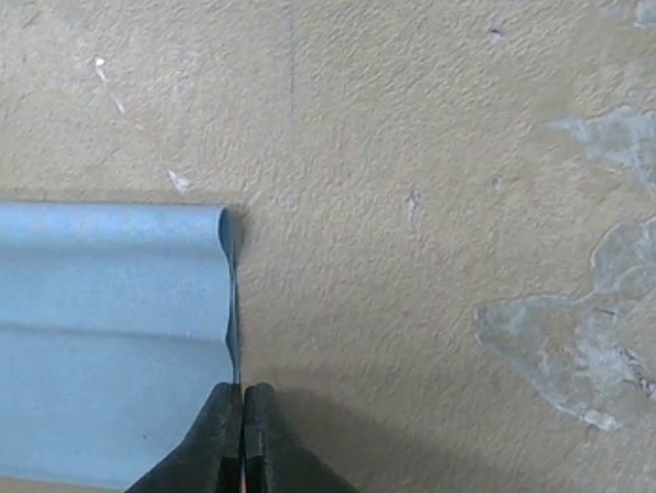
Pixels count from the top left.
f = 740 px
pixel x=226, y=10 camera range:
141 mm
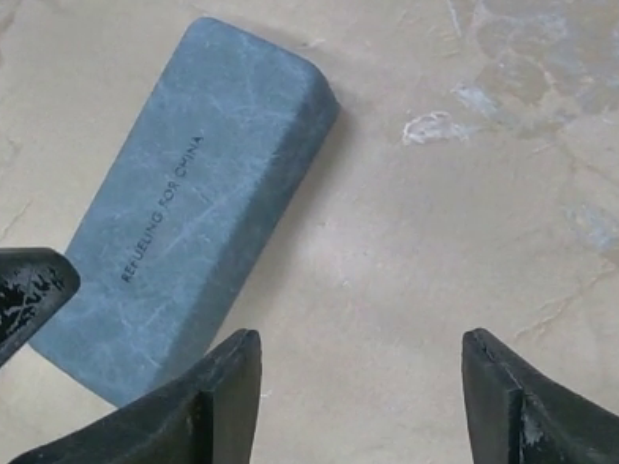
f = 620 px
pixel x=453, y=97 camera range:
267 mm
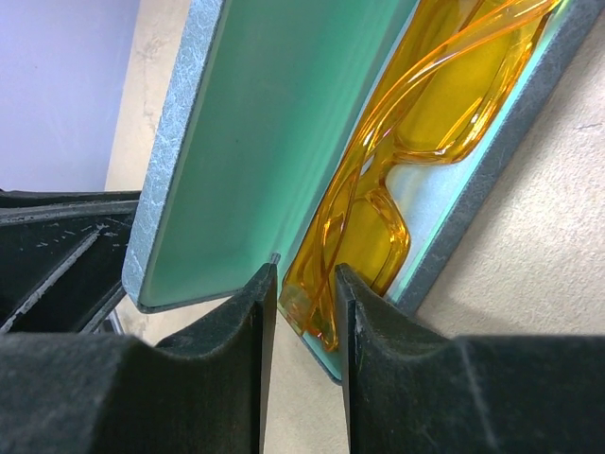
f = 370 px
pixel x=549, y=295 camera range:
107 mm
